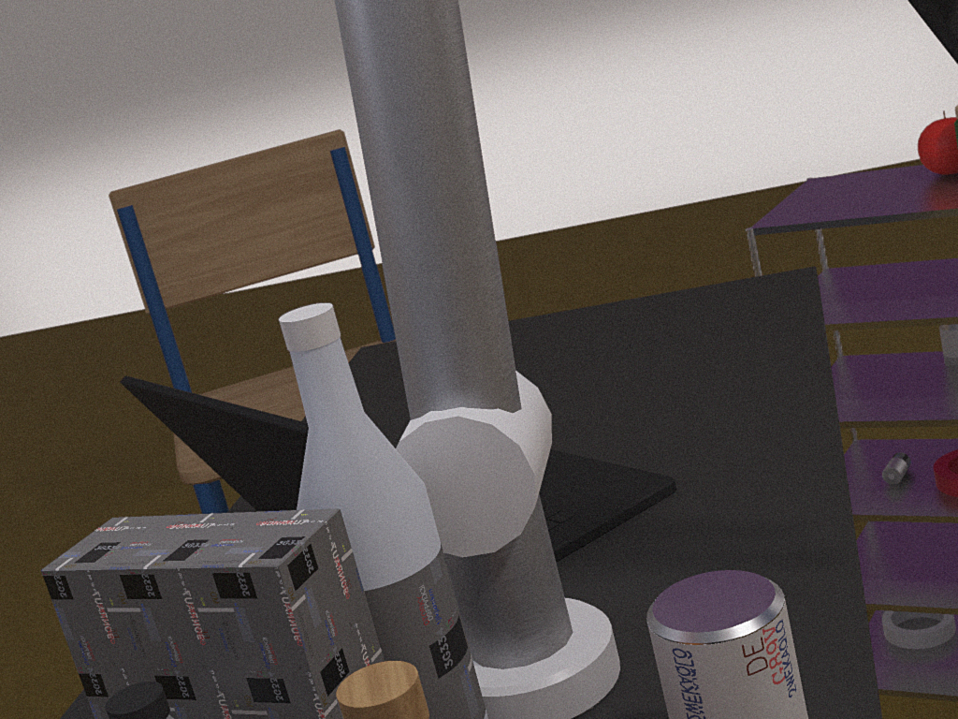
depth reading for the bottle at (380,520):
30 inches
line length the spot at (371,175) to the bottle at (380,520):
8 inches
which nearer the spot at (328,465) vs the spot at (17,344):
the spot at (328,465)
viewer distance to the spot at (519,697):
34 inches
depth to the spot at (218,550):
29 inches
